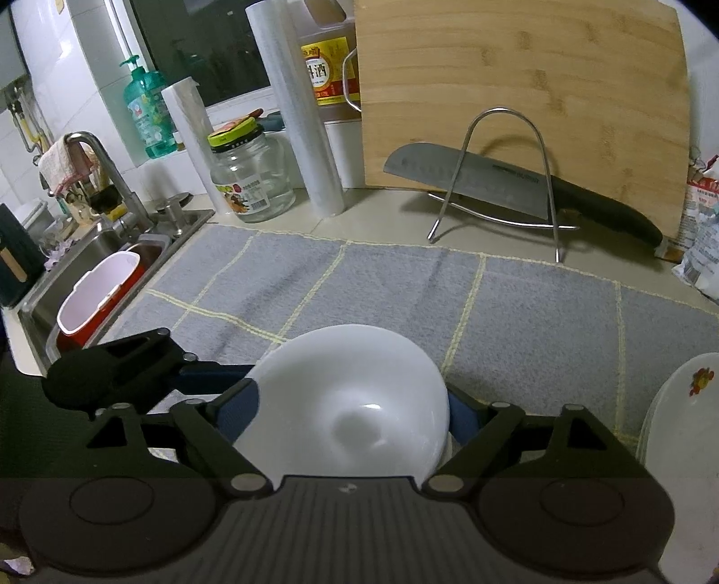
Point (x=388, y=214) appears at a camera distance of 16.1 in.
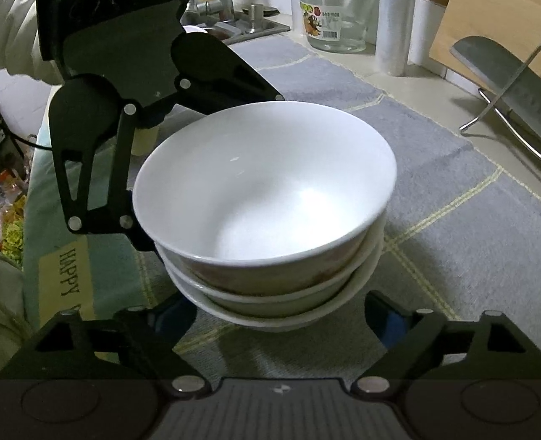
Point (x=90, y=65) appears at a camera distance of 5.6 in.
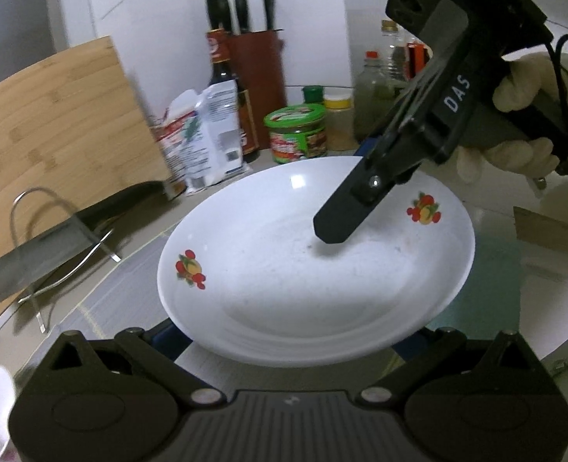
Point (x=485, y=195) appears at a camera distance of 13.1 in.
